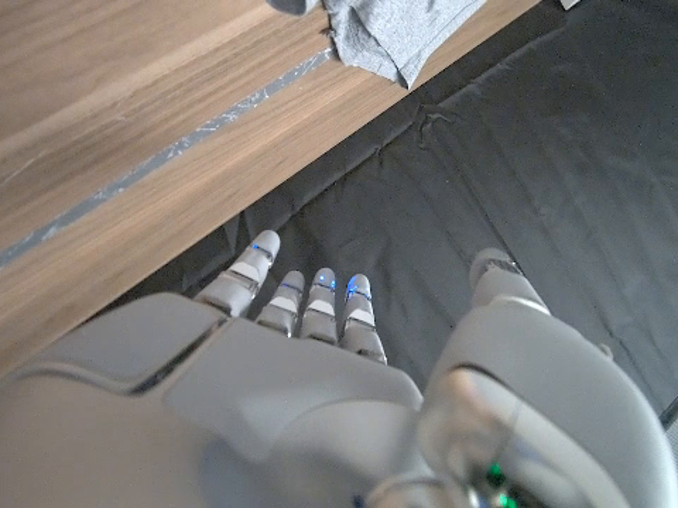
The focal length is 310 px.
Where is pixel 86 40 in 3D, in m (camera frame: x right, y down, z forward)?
(-0.114, -0.090, 0.148)

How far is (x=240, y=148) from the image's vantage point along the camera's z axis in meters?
0.34

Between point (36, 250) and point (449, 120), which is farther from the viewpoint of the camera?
point (449, 120)

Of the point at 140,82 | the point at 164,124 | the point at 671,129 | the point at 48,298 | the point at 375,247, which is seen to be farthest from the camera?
the point at 671,129

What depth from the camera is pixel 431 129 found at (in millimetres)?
595

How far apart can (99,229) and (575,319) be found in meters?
0.77

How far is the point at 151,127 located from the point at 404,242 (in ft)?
1.40

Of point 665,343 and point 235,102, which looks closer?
point 235,102

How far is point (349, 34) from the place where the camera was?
27.7 cm

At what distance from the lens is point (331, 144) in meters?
0.54

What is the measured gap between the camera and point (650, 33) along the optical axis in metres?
0.70

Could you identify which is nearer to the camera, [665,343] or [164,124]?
[164,124]

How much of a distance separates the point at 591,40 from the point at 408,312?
695 mm

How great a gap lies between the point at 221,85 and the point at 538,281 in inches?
24.69

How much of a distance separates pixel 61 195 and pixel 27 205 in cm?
1.8

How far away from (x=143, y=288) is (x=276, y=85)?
386 mm

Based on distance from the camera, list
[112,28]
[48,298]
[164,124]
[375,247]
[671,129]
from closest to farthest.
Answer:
[112,28], [164,124], [48,298], [375,247], [671,129]

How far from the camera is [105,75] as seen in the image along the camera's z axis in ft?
0.55

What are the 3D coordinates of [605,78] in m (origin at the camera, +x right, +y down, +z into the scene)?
(0.585, -0.356, 0.671)

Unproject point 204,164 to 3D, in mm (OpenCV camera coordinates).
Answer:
(-133, -82, 317)

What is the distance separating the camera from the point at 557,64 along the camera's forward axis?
65.7 centimetres

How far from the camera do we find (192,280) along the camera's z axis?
0.51 metres

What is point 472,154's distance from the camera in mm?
604
